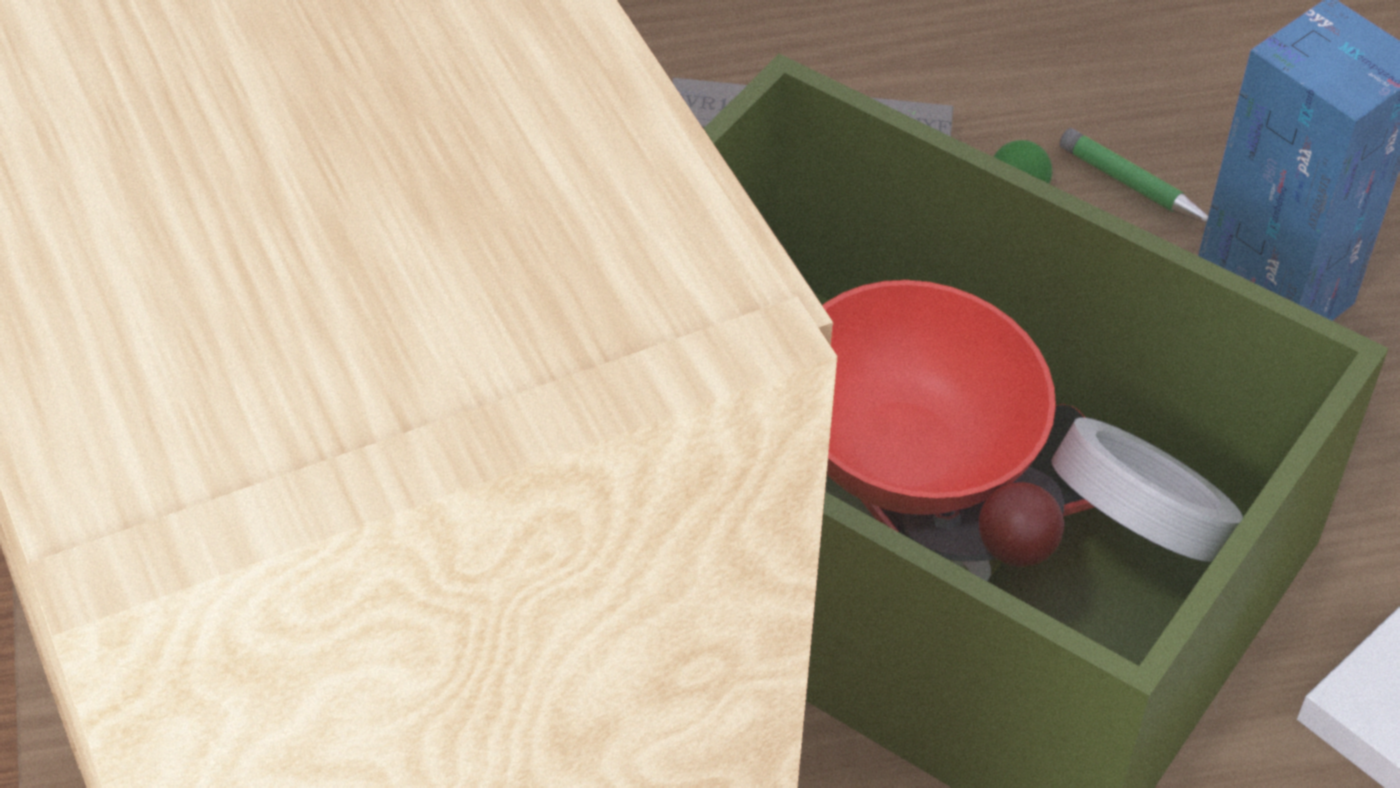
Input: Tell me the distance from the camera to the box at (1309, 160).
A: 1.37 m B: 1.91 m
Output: A
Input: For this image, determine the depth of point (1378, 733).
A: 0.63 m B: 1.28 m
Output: B
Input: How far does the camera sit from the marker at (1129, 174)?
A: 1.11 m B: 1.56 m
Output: B
